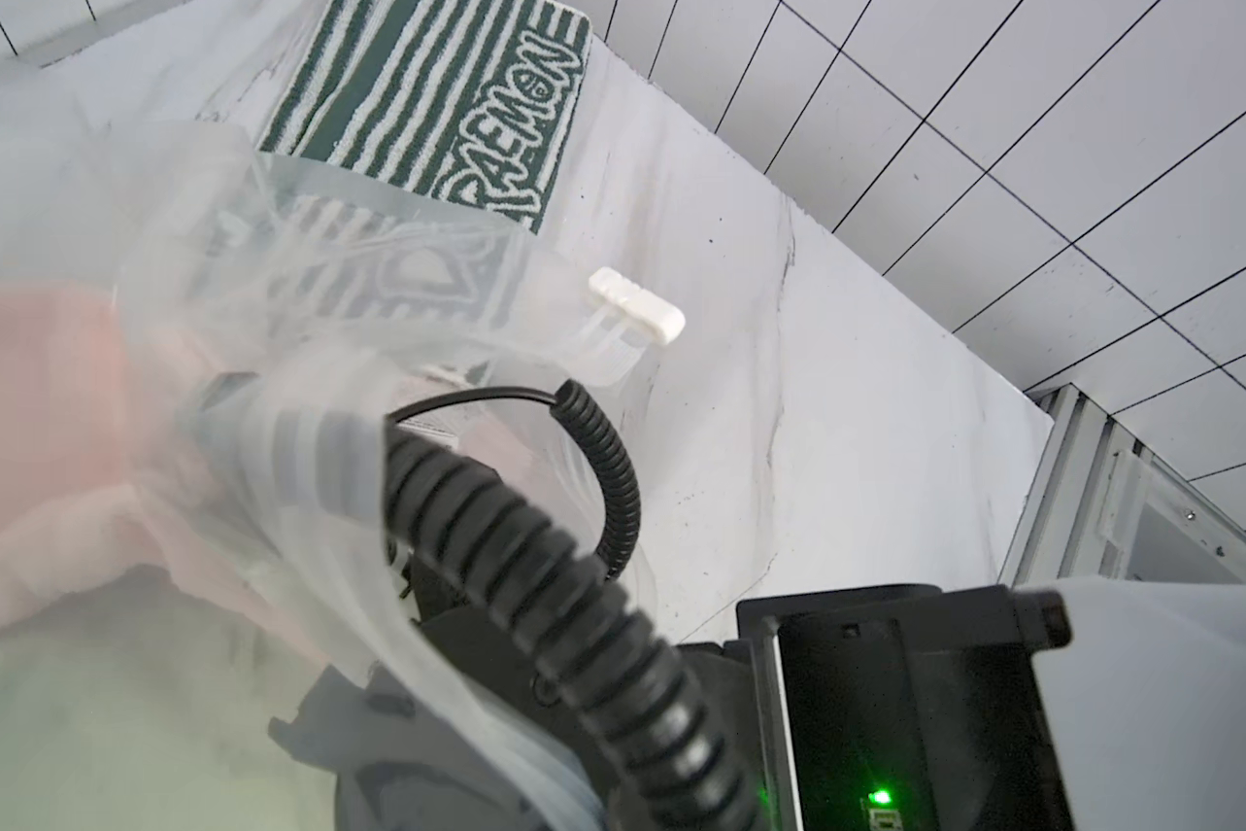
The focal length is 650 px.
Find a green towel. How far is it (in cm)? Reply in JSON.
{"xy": [433, 94], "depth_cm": 46.9}
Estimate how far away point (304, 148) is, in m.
0.43
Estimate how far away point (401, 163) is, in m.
0.44
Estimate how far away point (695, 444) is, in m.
0.43
